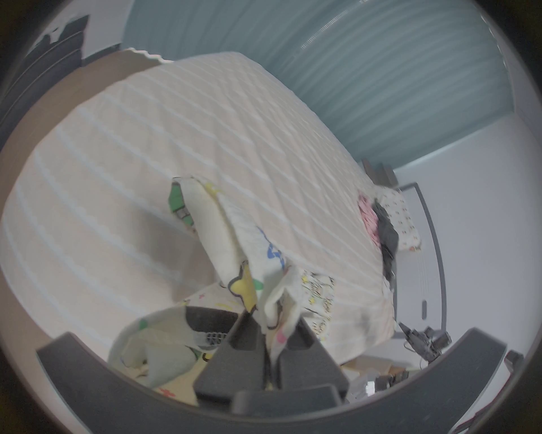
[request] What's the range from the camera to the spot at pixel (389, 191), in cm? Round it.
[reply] 120
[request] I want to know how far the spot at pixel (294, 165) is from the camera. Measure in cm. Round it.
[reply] 52
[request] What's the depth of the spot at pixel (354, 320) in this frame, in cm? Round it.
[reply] 48
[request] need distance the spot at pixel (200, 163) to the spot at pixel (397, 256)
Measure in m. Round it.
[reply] 1.61
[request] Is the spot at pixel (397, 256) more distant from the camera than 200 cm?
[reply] No.
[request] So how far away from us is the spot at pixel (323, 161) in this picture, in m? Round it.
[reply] 0.70
